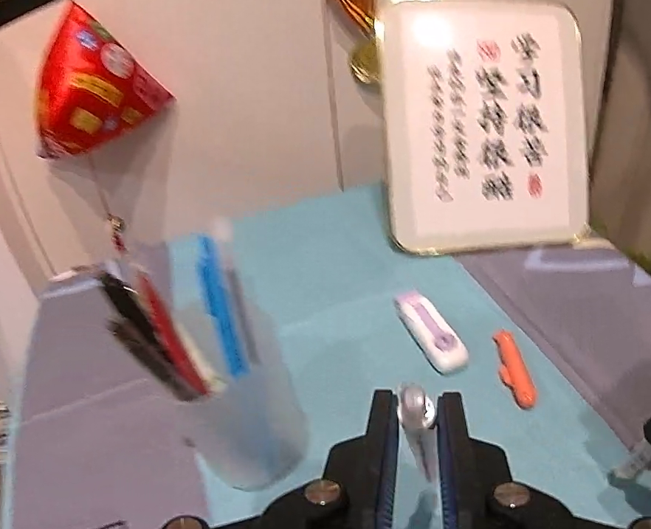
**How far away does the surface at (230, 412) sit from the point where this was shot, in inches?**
About 8.1 inches.

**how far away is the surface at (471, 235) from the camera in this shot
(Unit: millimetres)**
About 396 millimetres.

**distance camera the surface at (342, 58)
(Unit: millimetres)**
About 619 millimetres.

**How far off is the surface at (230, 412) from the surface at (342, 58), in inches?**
About 22.0 inches.

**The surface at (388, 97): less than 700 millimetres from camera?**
Yes.

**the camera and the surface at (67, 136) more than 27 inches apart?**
No.

